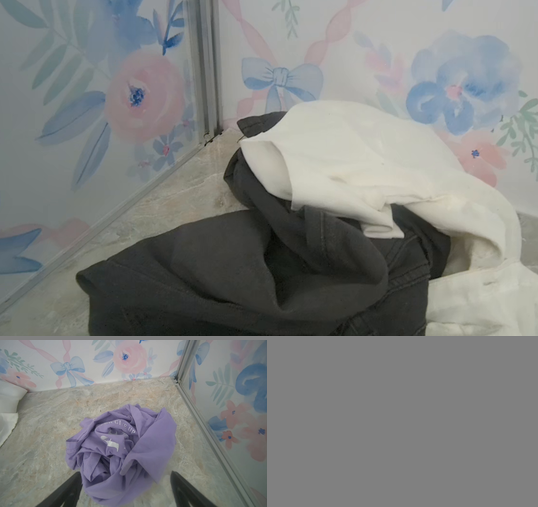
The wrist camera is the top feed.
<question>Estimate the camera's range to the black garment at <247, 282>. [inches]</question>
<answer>Around 8.9 in.</answer>
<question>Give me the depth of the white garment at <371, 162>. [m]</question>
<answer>Depth: 0.306 m.</answer>
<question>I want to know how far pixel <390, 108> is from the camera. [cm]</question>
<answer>Pixel <390, 108> sits about 48.2 cm away.</answer>
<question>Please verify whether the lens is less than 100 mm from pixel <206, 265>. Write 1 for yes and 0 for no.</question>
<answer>0</answer>
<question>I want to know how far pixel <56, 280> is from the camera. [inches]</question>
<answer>The depth is 13.4 in.</answer>
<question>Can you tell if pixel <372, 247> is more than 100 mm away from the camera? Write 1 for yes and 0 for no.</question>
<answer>1</answer>
